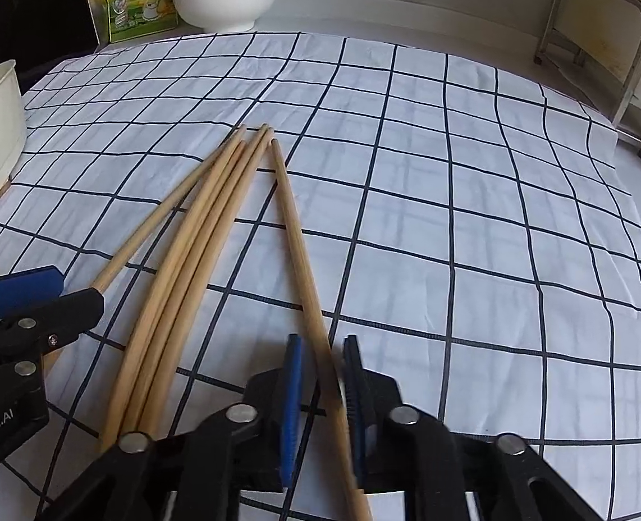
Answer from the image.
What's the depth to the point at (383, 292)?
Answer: approximately 144 millimeters
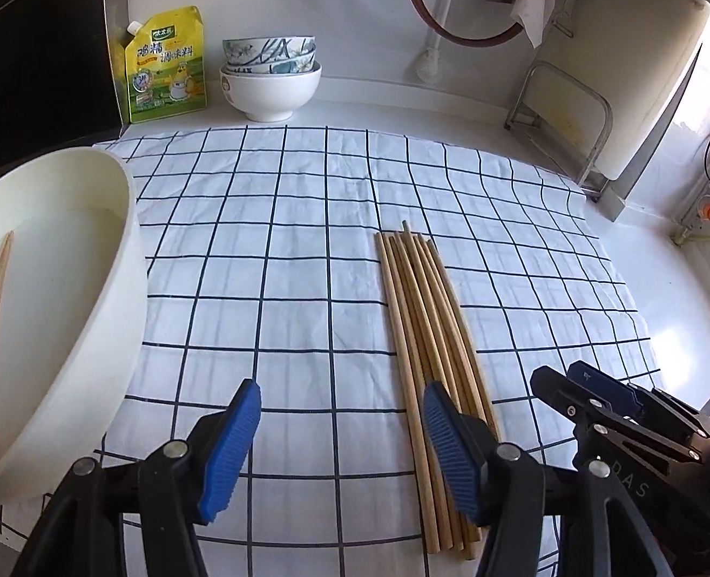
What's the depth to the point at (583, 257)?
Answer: approximately 323 millimeters
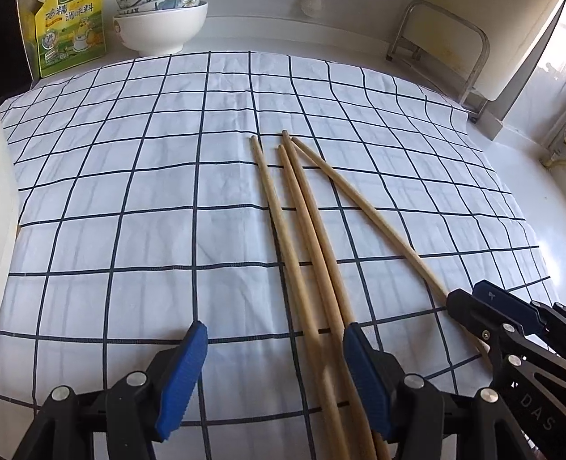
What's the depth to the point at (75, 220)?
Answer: approximately 139 millimeters
